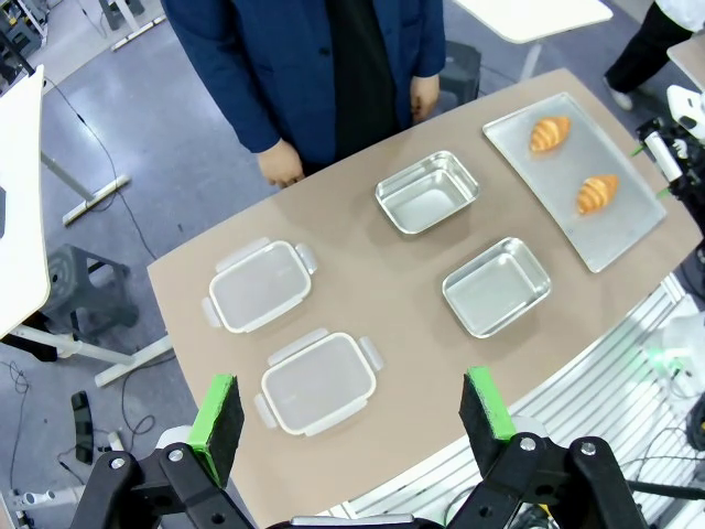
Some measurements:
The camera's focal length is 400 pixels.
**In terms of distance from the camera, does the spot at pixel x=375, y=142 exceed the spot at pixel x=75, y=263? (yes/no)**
No

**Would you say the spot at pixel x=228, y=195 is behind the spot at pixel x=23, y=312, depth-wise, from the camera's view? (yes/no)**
Yes

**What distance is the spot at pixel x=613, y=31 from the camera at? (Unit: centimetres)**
Approx. 219 centimetres

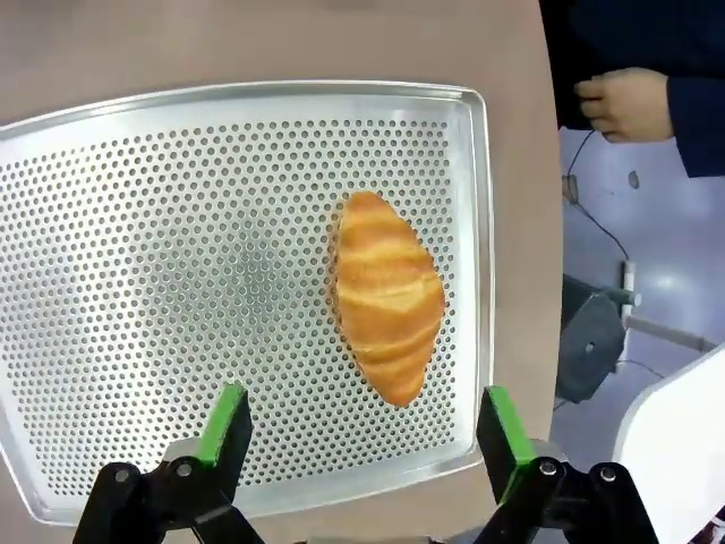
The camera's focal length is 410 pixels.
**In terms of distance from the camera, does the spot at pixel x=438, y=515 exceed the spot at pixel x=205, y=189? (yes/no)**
Yes

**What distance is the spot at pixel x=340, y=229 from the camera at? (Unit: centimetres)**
Approx. 25 centimetres

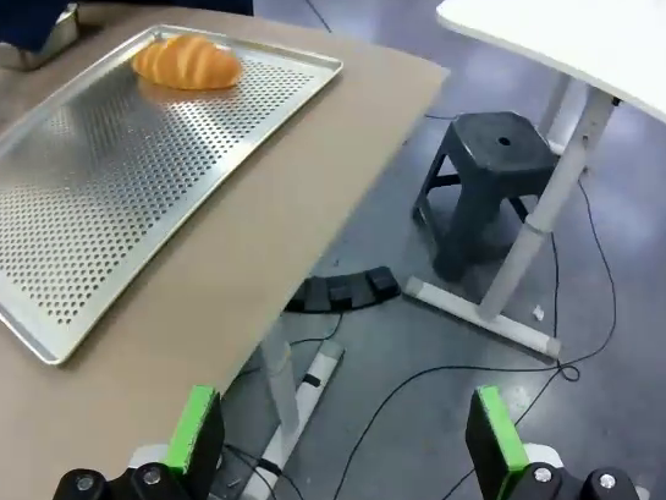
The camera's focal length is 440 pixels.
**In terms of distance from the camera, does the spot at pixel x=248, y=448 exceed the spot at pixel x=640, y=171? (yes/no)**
No

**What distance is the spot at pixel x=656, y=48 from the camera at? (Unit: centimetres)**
Approx. 63 centimetres

